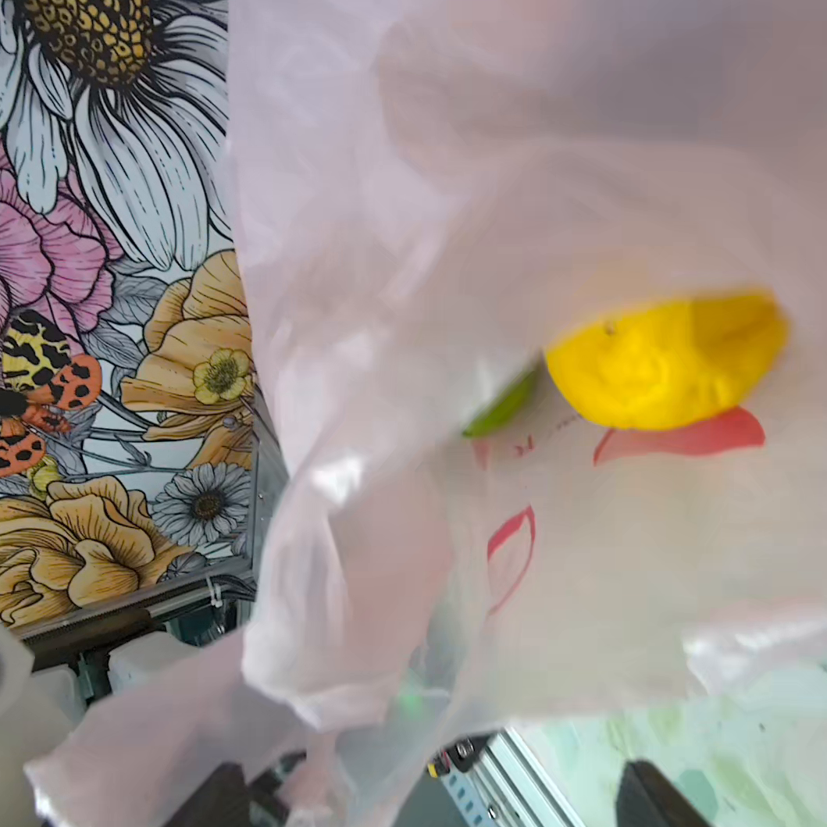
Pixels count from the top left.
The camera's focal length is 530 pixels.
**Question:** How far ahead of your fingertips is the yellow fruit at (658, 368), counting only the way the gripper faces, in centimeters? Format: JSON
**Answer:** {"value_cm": 9.0}

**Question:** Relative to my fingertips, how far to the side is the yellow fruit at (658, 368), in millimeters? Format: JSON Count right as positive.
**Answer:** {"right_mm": 64}

